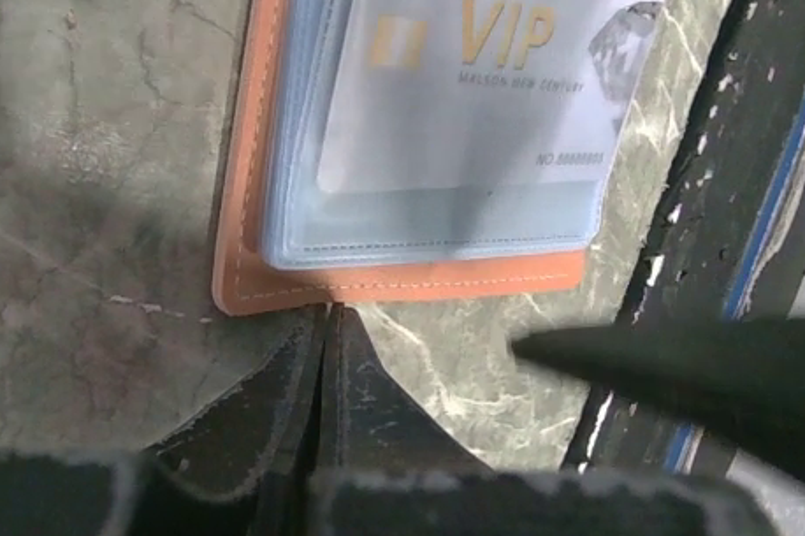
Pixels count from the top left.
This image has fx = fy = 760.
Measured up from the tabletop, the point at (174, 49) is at 0 mm.
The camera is 113 mm above the tabletop.
